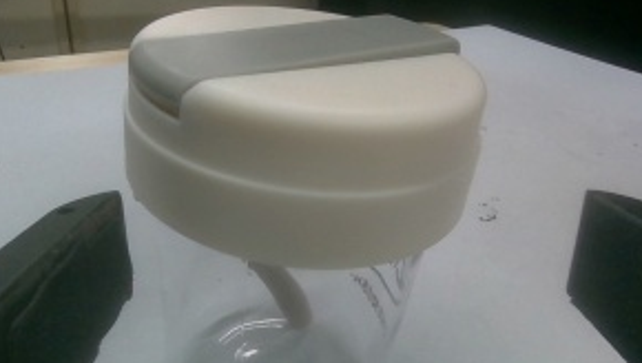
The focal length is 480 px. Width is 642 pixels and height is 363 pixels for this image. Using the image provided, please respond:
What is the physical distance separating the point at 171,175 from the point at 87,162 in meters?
0.21

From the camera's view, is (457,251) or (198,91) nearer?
(198,91)

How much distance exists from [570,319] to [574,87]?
355 millimetres

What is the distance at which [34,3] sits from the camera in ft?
4.15

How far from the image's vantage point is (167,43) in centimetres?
9.8

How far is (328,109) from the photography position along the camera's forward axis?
8.2cm

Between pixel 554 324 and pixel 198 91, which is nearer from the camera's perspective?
pixel 198 91

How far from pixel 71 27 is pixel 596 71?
1.35m

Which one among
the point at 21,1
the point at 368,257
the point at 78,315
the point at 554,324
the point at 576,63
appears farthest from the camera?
the point at 21,1

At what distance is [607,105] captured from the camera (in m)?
0.46

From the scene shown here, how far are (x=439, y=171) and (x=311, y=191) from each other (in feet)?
0.09

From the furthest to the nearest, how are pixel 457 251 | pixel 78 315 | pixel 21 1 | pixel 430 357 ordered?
pixel 21 1, pixel 457 251, pixel 430 357, pixel 78 315

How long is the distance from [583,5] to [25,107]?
1.06 m

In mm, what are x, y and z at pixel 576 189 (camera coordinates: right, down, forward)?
(165, 5, 317)

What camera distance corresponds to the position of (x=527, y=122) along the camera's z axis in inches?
15.80

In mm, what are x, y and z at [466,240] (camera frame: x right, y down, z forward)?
(75, 31, 255)

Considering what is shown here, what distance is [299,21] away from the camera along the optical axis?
126 millimetres

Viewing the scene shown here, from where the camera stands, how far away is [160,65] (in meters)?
0.09

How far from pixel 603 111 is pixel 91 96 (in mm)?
436

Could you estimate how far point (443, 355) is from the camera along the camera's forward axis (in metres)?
0.19

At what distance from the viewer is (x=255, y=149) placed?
0.08 meters

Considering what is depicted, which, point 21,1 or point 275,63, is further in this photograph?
point 21,1

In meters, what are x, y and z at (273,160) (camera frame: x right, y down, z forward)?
(-0.008, -0.004, 0.082)
